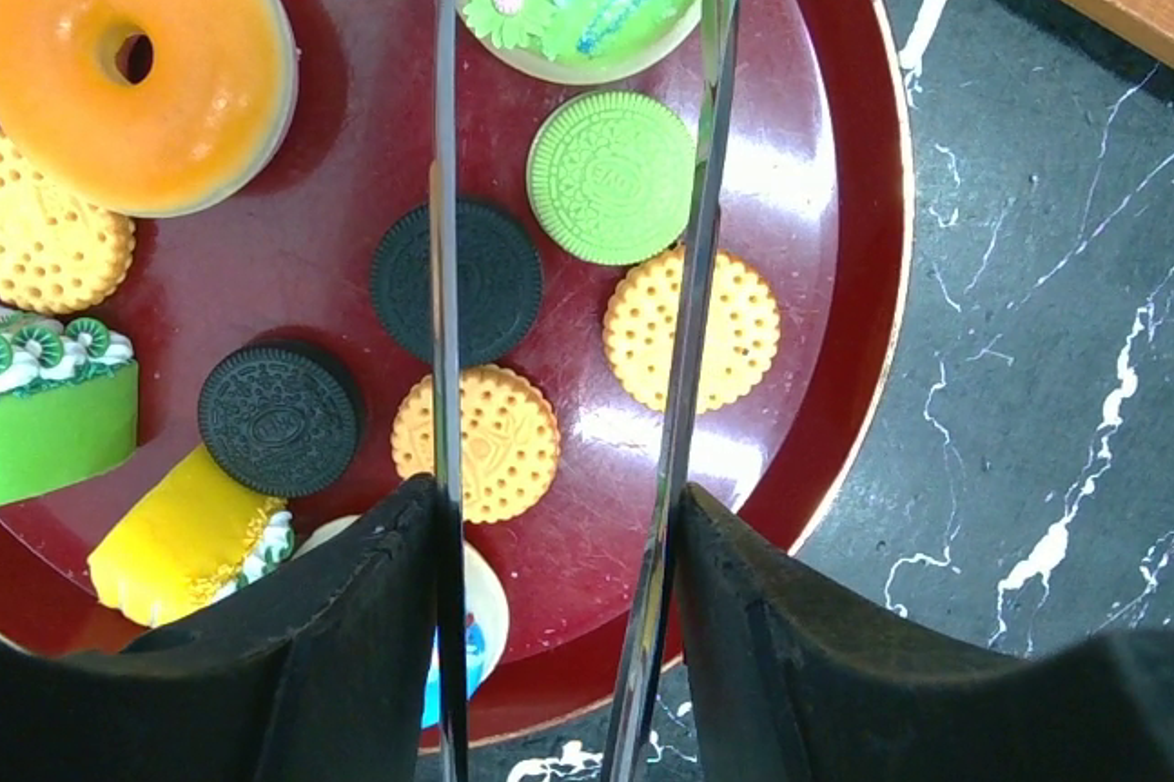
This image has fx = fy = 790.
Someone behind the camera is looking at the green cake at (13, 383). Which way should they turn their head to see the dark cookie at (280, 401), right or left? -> right
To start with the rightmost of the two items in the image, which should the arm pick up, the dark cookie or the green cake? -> the dark cookie
